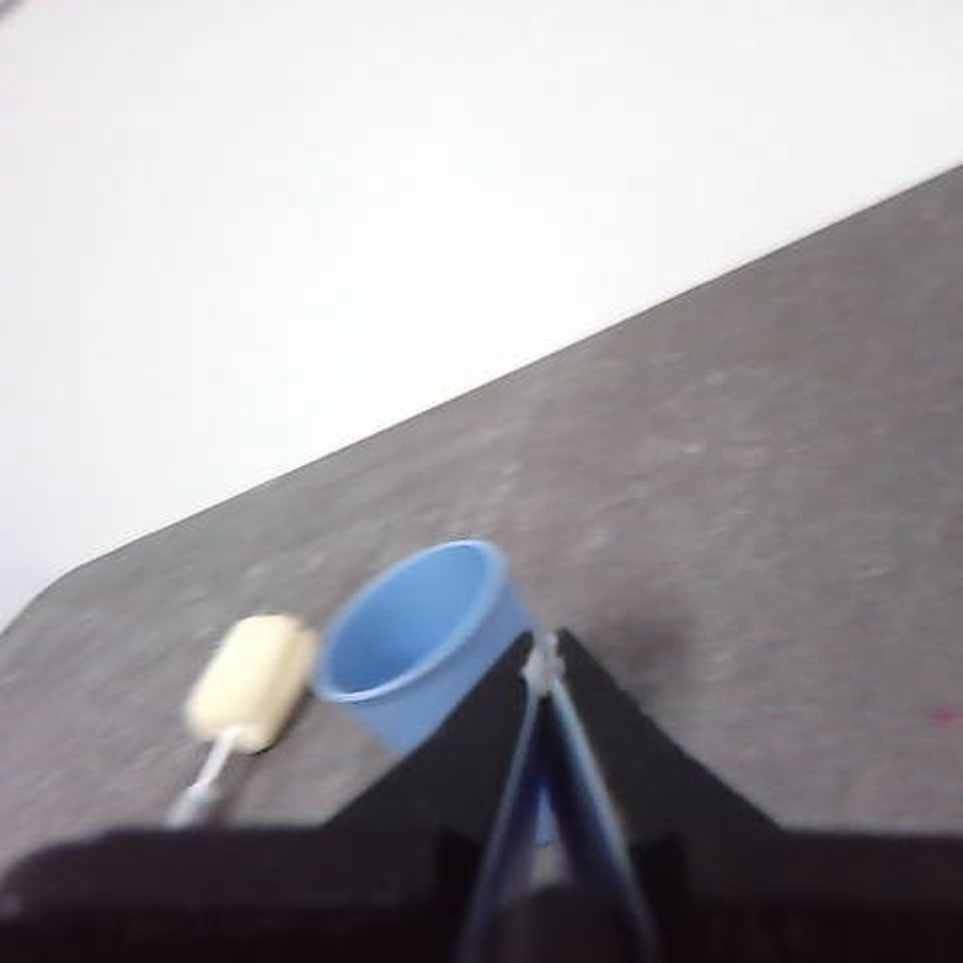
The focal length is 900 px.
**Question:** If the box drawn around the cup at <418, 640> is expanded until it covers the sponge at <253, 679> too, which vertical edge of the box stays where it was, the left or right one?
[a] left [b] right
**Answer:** b

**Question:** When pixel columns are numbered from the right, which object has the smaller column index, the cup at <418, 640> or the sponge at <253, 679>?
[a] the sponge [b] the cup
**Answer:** b

